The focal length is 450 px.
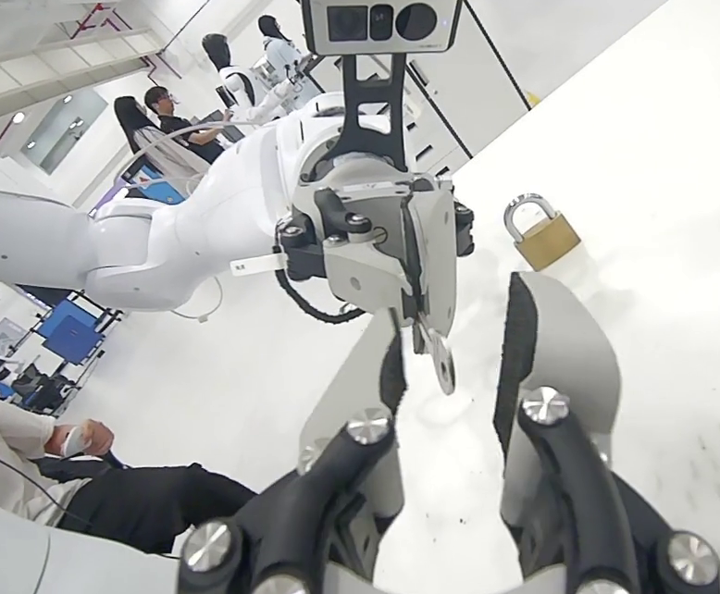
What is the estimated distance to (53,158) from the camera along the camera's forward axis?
230.46 inches

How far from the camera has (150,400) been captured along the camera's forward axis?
11.676 feet

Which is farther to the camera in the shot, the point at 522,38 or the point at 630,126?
the point at 522,38

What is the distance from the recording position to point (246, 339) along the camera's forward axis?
10.442 ft

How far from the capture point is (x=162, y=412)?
3262 mm

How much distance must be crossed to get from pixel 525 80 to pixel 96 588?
2.99 meters

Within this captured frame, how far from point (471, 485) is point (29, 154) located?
7.13m

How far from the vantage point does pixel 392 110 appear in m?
0.27

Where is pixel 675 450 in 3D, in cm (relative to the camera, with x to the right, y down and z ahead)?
(15.1, 7.4, 18.8)

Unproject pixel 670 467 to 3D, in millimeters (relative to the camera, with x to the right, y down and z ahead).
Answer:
(146, 81, 184)

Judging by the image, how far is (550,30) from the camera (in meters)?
2.90

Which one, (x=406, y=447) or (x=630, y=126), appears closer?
(x=406, y=447)

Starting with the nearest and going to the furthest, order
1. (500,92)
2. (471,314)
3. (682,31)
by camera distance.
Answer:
(471,314)
(682,31)
(500,92)

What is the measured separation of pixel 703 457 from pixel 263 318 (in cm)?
318.1

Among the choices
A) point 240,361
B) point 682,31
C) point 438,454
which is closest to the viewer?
point 438,454

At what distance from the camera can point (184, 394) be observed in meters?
3.23

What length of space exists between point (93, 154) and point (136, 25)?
5.764 feet

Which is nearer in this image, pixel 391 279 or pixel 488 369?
pixel 391 279

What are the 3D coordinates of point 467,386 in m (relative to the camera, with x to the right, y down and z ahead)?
(0.084, 0.069, 0.332)

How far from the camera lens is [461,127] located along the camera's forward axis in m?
2.54

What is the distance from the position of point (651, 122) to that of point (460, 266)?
8.88 inches

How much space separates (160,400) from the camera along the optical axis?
3.45 meters

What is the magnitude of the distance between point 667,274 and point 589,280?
0.06 metres
